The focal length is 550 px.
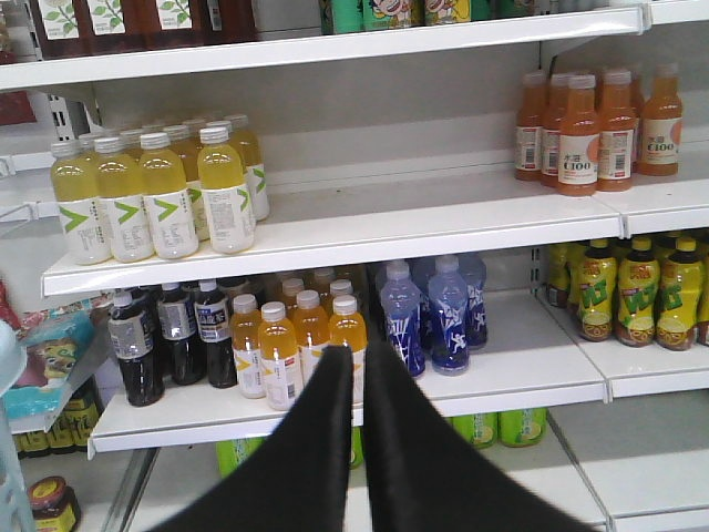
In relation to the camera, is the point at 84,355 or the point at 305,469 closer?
the point at 305,469

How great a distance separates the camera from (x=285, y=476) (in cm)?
7.0

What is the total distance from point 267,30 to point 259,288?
47.8 cm

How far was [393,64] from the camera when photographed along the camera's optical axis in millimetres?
1060

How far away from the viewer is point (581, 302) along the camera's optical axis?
3.487 feet

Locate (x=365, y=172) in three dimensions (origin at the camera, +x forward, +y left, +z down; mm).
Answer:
(1137, -28, -158)

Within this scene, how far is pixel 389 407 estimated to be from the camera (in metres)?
0.089

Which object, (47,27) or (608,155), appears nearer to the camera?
(47,27)

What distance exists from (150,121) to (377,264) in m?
0.514

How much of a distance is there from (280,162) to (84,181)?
40.6 centimetres

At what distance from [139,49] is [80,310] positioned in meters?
0.634

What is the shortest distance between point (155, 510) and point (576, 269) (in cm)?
96.6

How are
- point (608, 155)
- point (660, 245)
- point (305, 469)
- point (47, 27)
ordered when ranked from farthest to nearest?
point (660, 245), point (608, 155), point (47, 27), point (305, 469)

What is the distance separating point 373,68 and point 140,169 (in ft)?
1.618

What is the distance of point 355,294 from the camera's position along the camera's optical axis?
1.029m

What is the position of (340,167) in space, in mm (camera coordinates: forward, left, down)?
(1132, 22, -167)

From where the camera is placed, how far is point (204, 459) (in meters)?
1.231

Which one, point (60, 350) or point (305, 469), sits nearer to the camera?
point (305, 469)

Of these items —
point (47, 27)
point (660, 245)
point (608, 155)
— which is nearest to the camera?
point (47, 27)

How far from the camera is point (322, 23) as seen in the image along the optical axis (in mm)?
964

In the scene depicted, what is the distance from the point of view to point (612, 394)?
95.6 centimetres

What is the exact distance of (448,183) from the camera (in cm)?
109.6

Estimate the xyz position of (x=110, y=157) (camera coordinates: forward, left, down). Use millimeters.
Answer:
(795, 346, -130)
